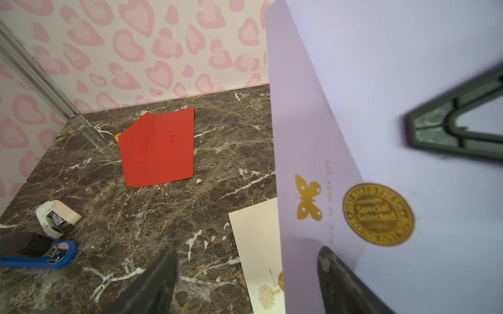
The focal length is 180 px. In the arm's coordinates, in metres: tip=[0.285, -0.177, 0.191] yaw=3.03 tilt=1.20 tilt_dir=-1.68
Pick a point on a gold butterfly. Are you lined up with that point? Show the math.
Gold butterfly: pixel (313, 191)
Where the gripper would land if lowered vertically: (247, 296)
Offset right in the picture: about 0.036 m
Offset up in the picture: about 0.022 m
Picture right, in the arm's axes = (cos(yaw), sin(yaw)) = (cos(3.03), sin(3.03)) = (-0.994, 0.111)
Picture up, in the arm's axes = (-sin(yaw), cos(yaw)) = (-0.111, -0.994)
Move = offset right * picture right + offset up * picture up = 0.036 * (-0.994, 0.111) + 0.022 * (-0.111, -0.994) = (-0.038, -0.018) m
New position = tip + move = (0.285, -0.177) + (-0.038, -0.018) = (0.247, -0.195) m
Distance to move = sqrt((-0.038)^2 + (-0.018)^2) = 0.042 m
Lined up (within 0.02 m)? 0.042 >= 0.02, so no
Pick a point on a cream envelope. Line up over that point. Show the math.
Cream envelope: pixel (254, 221)
Where the gripper would land if lowered vertically: (247, 296)
Offset right in the picture: about 0.012 m
Offset up in the picture: about 0.092 m
Picture right, in the arm's axes = (cos(yaw), sin(yaw)) = (cos(3.03), sin(3.03)) = (-0.994, 0.111)
Picture up, in the arm's axes = (-sin(yaw), cos(yaw)) = (-0.111, -0.994)
Move = offset right * picture right + offset up * picture up = 0.012 * (-0.994, 0.111) + 0.092 * (-0.111, -0.994) = (-0.022, -0.090) m
New position = tip + move = (0.285, -0.177) + (-0.022, -0.090) = (0.263, -0.267) m
Distance to move = sqrt((-0.022)^2 + (-0.090)^2) = 0.093 m
Lined up to begin with (within 0.02 m)? 0.093 >= 0.02, so no
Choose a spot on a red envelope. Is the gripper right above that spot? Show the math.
Red envelope: pixel (156, 143)
Where the gripper would land if lowered vertically: (247, 296)
Offset right in the picture: about -0.207 m
Offset up in the picture: about 0.267 m
Picture right, in the arm's axes = (cos(yaw), sin(yaw)) = (cos(3.03), sin(3.03)) = (-0.994, 0.111)
Picture up, in the arm's axes = (-sin(yaw), cos(yaw)) = (-0.111, -0.994)
Move = offset right * picture right + offset up * picture up = -0.207 * (-0.994, 0.111) + 0.267 * (-0.111, -0.994) = (0.176, -0.288) m
New position = tip + move = (0.285, -0.177) + (0.176, -0.288) = (0.461, -0.465) m
Distance to move = sqrt(0.176^2 + (-0.288)^2) = 0.338 m
Lined up (within 0.02 m)? 0.338 >= 0.02, so no
